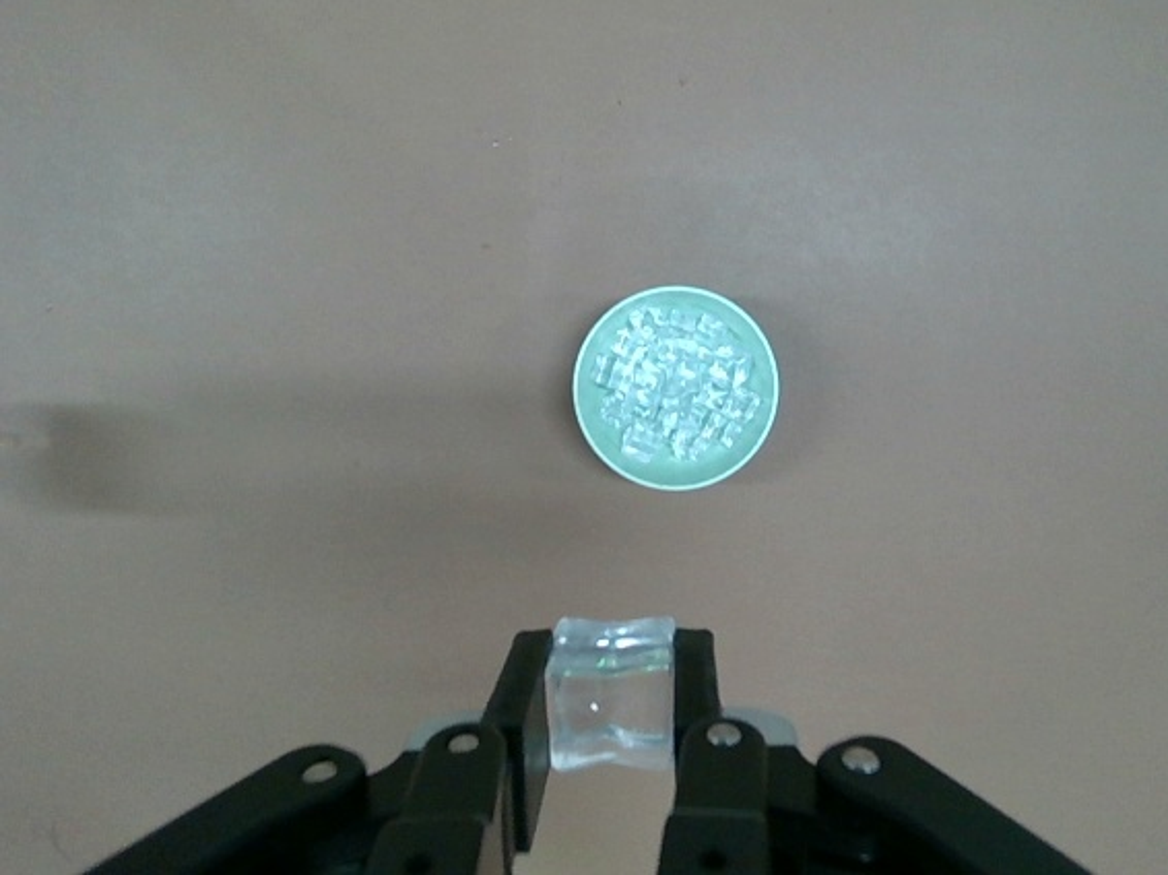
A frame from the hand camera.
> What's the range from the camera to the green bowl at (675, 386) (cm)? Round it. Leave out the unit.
55
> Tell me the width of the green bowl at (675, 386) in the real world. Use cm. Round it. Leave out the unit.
14
